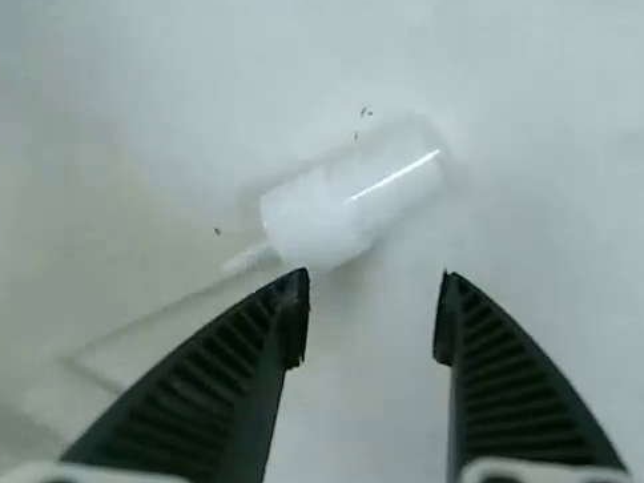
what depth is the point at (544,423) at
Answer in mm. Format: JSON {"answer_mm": 89}
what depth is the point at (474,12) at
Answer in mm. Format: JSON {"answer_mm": 141}
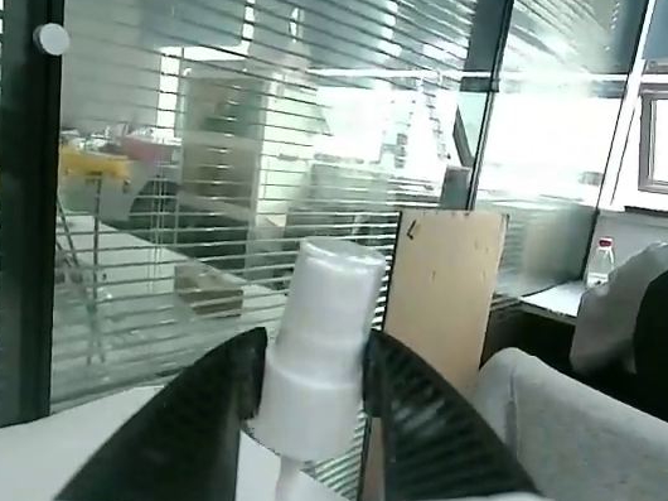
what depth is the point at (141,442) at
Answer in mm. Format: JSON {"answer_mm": 91}
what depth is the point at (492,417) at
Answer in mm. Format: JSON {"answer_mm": 503}
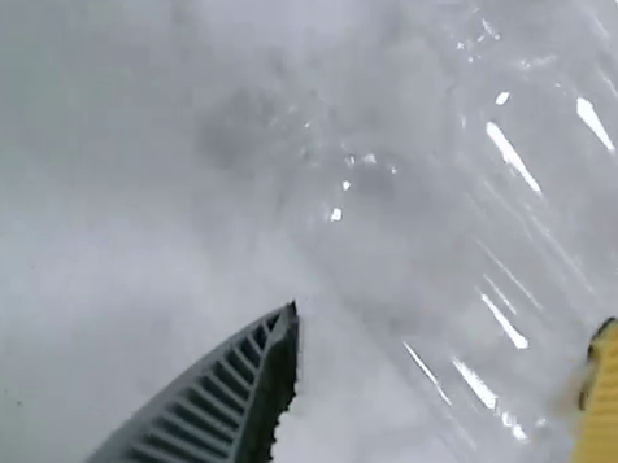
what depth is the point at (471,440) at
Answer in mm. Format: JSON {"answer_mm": 179}
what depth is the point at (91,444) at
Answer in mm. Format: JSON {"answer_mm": 178}
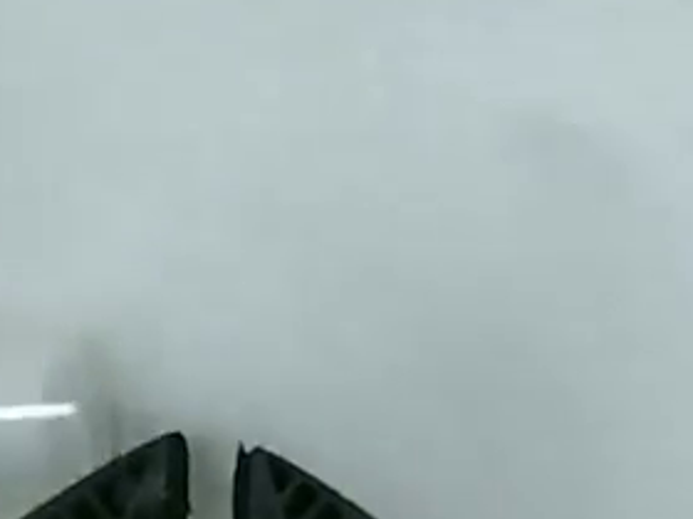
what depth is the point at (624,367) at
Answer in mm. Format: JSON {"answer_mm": 142}
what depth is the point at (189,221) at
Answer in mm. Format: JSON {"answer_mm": 136}
